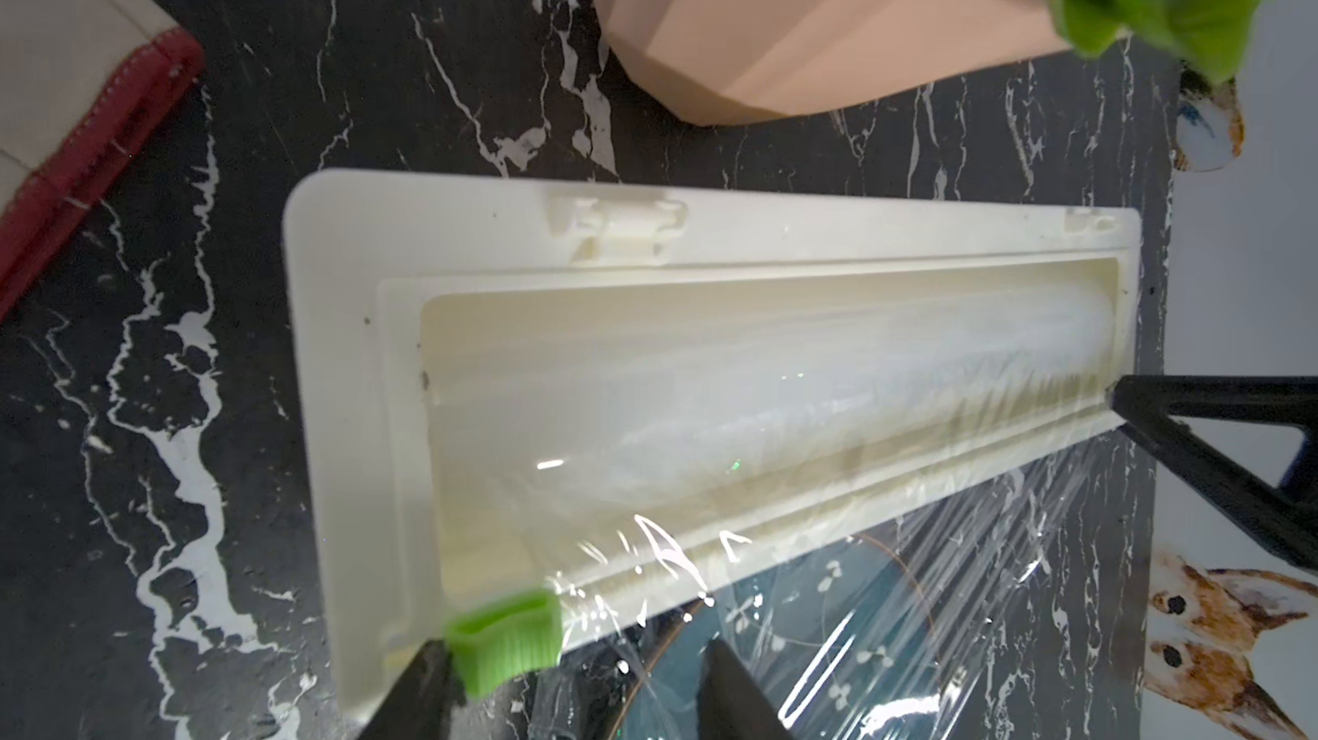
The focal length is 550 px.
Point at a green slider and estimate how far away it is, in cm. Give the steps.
Pixel: (508, 639)
Opposite edges: (494, 605), (521, 674)
Span in the image = √((521 - 494)² + (674 - 605)²) = 74 px
Physical span ≈ 1.3 cm
Depth = focal length × physical span / span in the image = 550 × 1.3 / 74 = 9.7 cm
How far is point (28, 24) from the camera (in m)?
0.12
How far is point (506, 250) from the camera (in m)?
0.10
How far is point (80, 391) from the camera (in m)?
0.13
